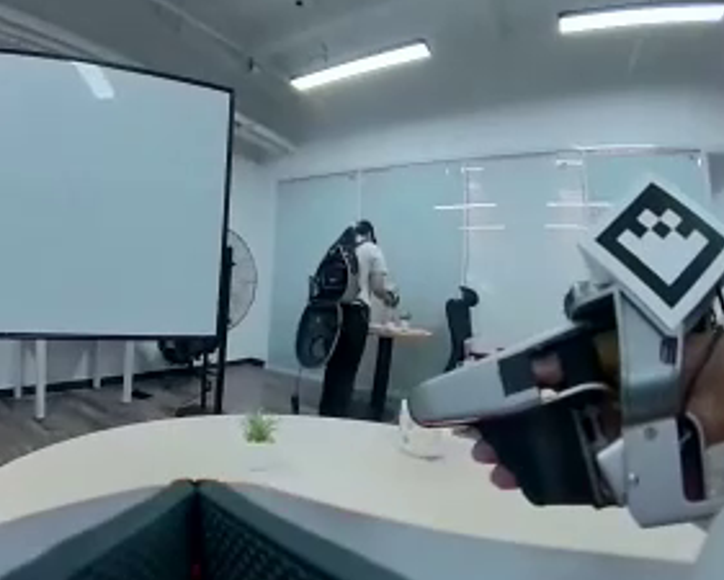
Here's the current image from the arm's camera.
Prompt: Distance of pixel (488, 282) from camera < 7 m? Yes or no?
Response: yes

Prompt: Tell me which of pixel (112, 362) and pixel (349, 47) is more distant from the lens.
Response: pixel (349, 47)

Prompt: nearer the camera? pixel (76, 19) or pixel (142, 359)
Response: pixel (76, 19)

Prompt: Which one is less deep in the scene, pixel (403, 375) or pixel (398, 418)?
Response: pixel (398, 418)

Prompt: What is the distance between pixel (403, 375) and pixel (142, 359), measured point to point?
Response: 2.60 m

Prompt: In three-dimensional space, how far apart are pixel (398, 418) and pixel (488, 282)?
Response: 1.48 m

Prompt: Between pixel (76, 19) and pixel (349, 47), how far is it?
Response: 2.75 m

